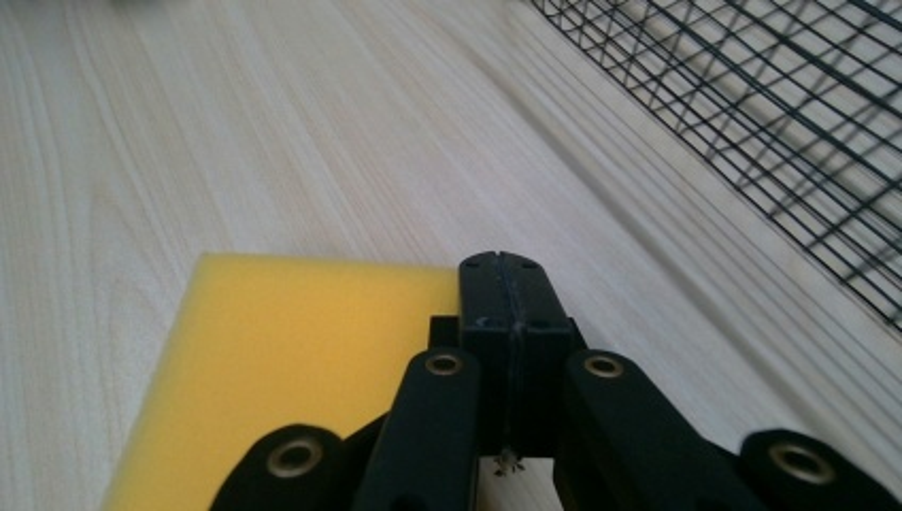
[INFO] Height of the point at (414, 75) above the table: 0.000m
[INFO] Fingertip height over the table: 0.027m
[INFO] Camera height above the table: 0.130m
